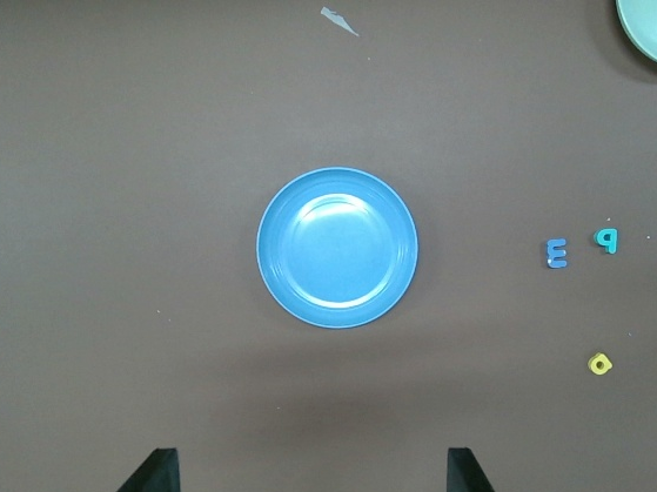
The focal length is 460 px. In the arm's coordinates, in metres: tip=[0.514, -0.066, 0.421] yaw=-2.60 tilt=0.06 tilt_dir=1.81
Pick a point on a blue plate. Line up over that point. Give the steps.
Blue plate: at (335, 241)
Going straight down, the gripper lands at: (341, 288)
Error right in the image ~ -0.006 m
Error up in the image ~ 0.060 m
Image right, in the arm's axes = (cos(yaw), sin(yaw)) = (cos(-2.60), sin(-2.60)) = (-0.857, -0.516)
Image up, in the arm's axes = (-sin(yaw), cos(yaw)) = (0.516, -0.857)
Move = error right * image right + error up * image up = -0.006 * (-0.857, -0.516) + 0.060 * (0.516, -0.857) = (0.036, -0.048) m
New position = tip + move = (0.514, -0.066) + (0.036, -0.048) = (0.550, -0.114) m
Distance to move = sqrt(0.036**2 + (-0.048)**2) = 0.060 m
Lined up before the move (within 0.02 m)? 0.060 >= 0.02, so no
